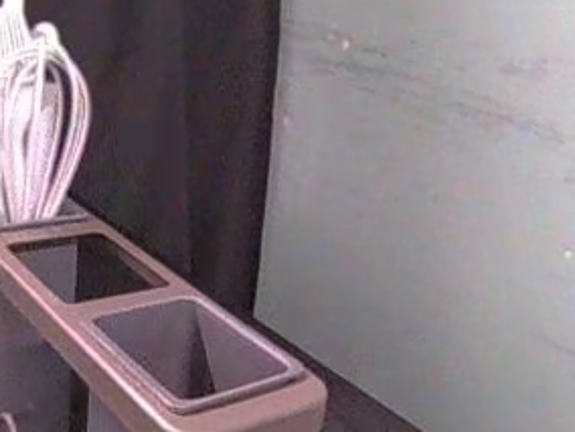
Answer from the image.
Q1. Give an estimate of the distance between the point at [308, 213] and the point at [515, 414]. Use cm.
A1. 34.7 centimeters

Q2. In this picture, how far from the camera is the point at [162, 244]? Use cm.
A2. 108.4 centimeters

Q3. what depth is the point at [377, 256] at
Use cm.
A3. 94.2 centimeters

Q4. Find which of the point at [462, 325] and the point at [308, 213] lies farther from the camera.
A4. The point at [308, 213]

Q5. Camera distance of the point at [387, 374]? Use cm.
A5. 95.2 centimeters

